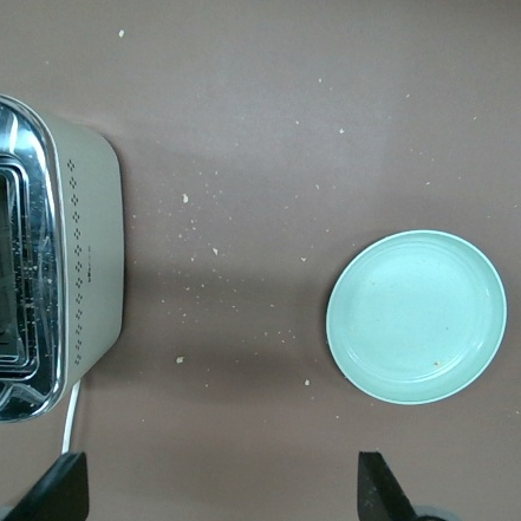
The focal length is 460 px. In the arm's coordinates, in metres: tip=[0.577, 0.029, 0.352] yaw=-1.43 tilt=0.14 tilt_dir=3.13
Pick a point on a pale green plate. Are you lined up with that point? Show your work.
Pale green plate: at (416, 321)
Going straight down, the gripper lands at: (250, 272)
Gap right in the image ~ 0.187 m
Gap up in the image ~ -0.060 m
Image right, in the arm's axes = (cos(yaw), sin(yaw)) = (cos(-1.43), sin(-1.43)) = (0.140, -0.990)
Image up, in the arm's axes = (-sin(yaw), cos(yaw)) = (0.990, 0.140)
Move = gap right * image right + gap up * image up = 0.187 * (0.140, -0.990) + (-0.060) * (0.990, 0.140) = (-0.033, -0.194) m
New position = tip + move = (0.577, 0.029) + (-0.033, -0.194) = (0.544, -0.165) m
Length of the move = sqrt((-0.033)**2 + (-0.194)**2) = 0.197 m
Lined up (within 0.02 m)? 0.197 >= 0.02, so no
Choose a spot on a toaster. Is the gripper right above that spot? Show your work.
Toaster: at (27, 180)
Going straight down, the gripper lands at: (250, 272)
Gap right in the image ~ -0.148 m
Gap up in the image ~ 0.104 m
Image right, in the arm's axes = (cos(yaw), sin(yaw)) = (cos(-1.43), sin(-1.43)) = (0.140, -0.990)
Image up, in the arm's axes = (-sin(yaw), cos(yaw)) = (0.990, 0.140)
Move = gap right * image right + gap up * image up = -0.148 * (0.140, -0.990) + 0.104 * (0.990, 0.140) = (0.082, 0.161) m
New position = tip + move = (0.577, 0.029) + (0.082, 0.161) = (0.659, 0.190) m
Length of the move = sqrt(0.082**2 + 0.161**2) = 0.181 m
Lined up (within 0.02 m)? 0.181 >= 0.02, so no
